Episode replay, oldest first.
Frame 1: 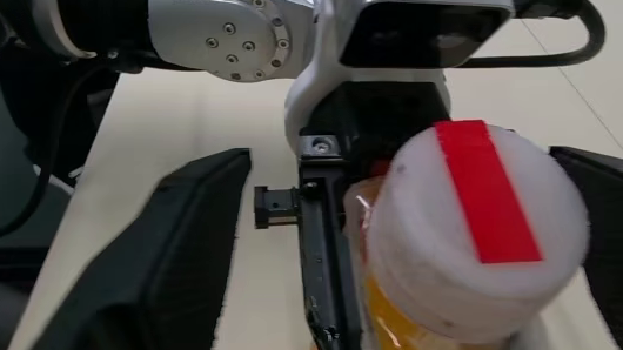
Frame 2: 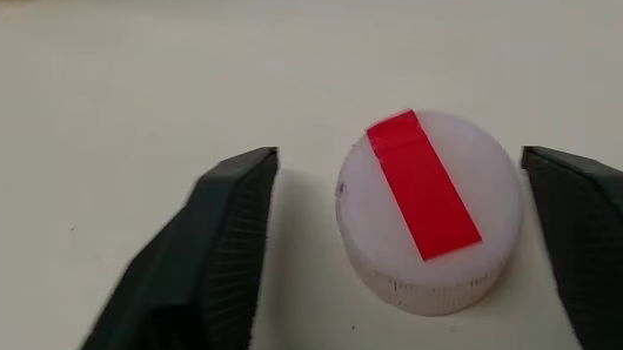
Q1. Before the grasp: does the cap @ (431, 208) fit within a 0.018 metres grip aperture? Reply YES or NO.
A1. NO.

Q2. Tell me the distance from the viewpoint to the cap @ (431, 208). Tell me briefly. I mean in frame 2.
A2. Close to 0.08 metres.

